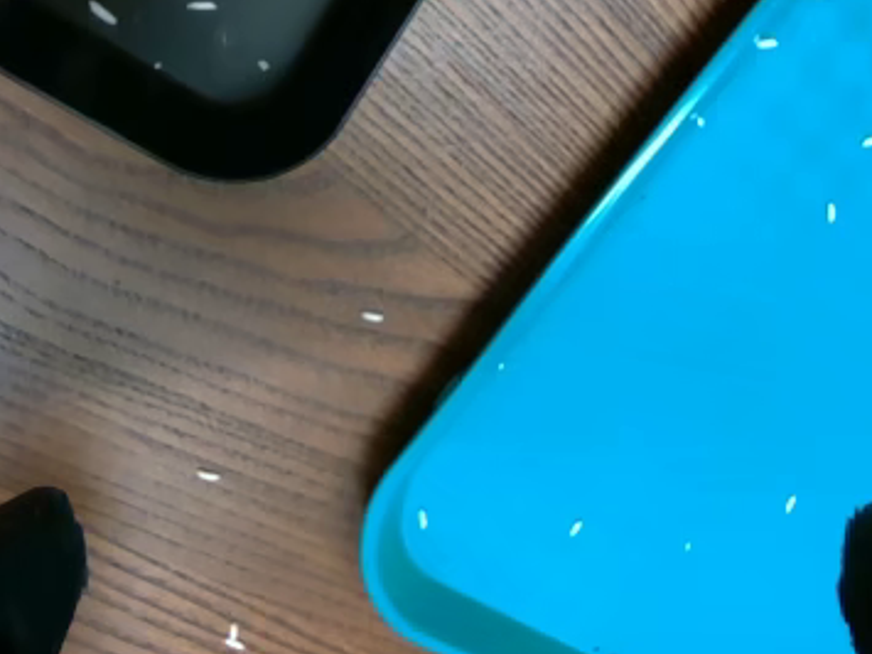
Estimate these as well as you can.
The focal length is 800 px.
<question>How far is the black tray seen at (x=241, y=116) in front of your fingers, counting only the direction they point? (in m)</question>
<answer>Looks like 0.117 m.</answer>
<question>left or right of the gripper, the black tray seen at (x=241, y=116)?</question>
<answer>The answer is left.</answer>
